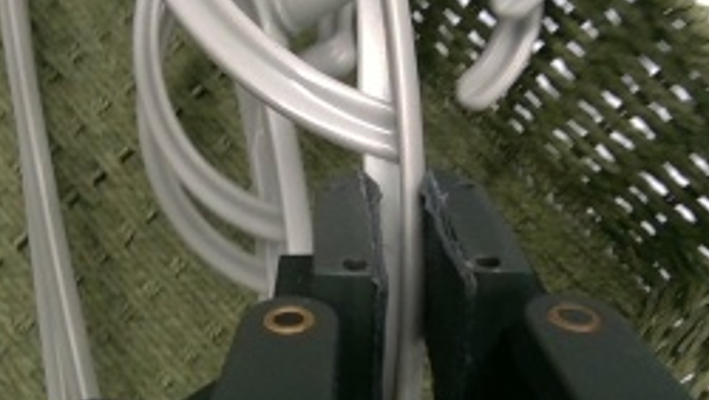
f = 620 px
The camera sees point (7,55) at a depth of 0.236 m.
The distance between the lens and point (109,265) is 0.225 m.
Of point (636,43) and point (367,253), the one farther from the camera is point (636,43).
